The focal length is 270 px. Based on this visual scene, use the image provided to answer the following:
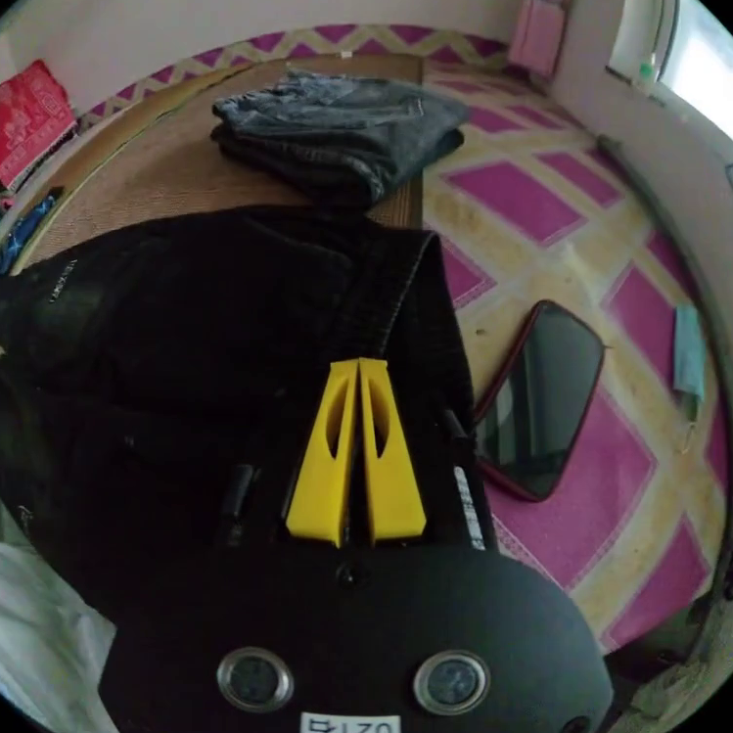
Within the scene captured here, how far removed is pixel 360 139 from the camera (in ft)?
0.879

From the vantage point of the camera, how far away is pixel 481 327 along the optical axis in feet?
0.901

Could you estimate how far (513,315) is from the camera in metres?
0.281

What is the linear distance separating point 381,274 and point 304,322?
0.270 feet

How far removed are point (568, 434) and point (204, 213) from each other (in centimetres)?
53.0

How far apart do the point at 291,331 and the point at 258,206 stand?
21.2 centimetres

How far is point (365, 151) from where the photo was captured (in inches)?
10.58

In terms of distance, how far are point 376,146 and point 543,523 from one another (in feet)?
1.424

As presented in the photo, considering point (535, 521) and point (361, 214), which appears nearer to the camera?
point (535, 521)

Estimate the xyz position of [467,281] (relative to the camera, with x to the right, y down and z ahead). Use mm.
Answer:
(116, -97, 297)

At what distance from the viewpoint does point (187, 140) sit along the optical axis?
489 millimetres

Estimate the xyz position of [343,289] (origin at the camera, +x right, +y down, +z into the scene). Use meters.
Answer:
(-0.021, -0.072, 0.251)

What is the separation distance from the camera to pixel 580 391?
0.234 meters

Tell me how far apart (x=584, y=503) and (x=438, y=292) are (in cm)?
25.6

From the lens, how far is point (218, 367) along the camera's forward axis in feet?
0.779

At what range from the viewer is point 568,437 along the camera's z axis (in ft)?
0.714

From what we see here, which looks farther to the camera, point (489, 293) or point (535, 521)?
point (489, 293)

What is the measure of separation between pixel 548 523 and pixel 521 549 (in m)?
0.036

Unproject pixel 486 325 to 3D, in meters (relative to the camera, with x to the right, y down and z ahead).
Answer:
(0.128, -0.043, 0.276)

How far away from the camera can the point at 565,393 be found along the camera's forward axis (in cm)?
23.4
